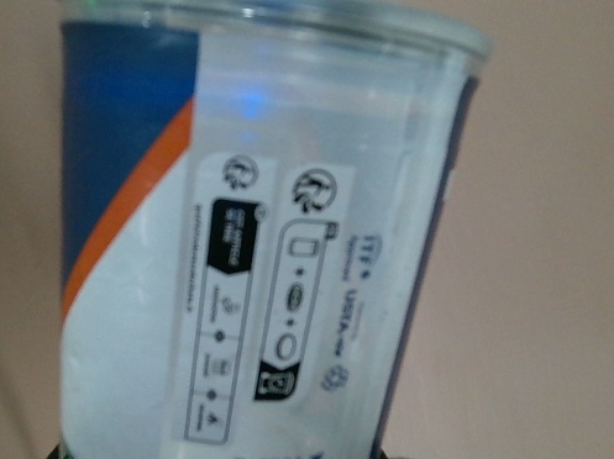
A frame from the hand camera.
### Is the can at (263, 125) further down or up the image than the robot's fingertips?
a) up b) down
a

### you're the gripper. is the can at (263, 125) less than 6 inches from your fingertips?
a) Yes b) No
a

